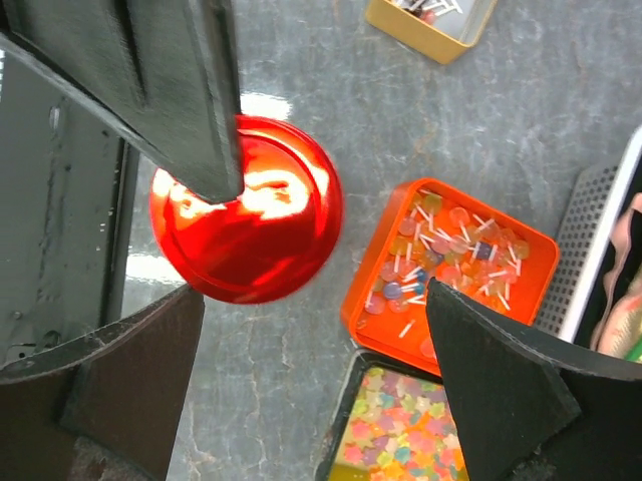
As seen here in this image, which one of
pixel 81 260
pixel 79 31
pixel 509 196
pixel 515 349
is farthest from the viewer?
pixel 509 196

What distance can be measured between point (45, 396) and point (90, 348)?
0.083 feet

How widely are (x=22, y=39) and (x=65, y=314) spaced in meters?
0.368

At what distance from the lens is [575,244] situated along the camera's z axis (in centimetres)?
42.3

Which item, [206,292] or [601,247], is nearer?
[206,292]

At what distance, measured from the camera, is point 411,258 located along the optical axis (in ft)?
1.467

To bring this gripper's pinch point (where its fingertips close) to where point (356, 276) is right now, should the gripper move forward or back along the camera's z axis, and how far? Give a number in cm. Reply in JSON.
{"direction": "forward", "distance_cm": 29.0}

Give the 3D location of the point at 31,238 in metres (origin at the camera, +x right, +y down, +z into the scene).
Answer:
(-0.292, -0.002, 0.393)

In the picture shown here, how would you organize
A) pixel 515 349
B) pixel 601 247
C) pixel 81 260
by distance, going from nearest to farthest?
pixel 515 349 < pixel 601 247 < pixel 81 260

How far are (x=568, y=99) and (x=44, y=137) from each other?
23.15 inches

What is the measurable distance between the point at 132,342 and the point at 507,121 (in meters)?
0.484

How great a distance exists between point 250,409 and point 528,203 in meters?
0.408

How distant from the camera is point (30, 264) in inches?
15.54

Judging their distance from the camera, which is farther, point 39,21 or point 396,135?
point 396,135

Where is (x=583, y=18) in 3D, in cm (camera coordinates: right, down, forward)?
(31.8, -26.8, 46.7)

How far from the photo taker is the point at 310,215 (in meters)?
0.127

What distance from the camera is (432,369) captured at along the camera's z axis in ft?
1.370

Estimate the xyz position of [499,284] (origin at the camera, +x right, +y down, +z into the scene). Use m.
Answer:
(0.213, 0.051, 0.462)

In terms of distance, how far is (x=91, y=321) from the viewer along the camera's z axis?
40.9cm

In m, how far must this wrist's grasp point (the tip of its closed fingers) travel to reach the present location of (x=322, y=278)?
0.294

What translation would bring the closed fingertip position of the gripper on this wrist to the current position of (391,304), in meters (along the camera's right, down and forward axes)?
(0.084, 0.051, 0.298)

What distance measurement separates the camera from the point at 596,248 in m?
0.374

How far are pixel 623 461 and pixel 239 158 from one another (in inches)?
4.39

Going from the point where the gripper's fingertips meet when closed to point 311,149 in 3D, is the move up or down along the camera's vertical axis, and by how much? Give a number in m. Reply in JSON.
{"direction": "up", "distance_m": 0.050}

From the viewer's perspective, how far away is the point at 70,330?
1.328ft

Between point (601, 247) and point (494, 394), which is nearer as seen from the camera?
point (494, 394)

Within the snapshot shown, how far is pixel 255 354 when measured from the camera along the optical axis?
1.436 ft
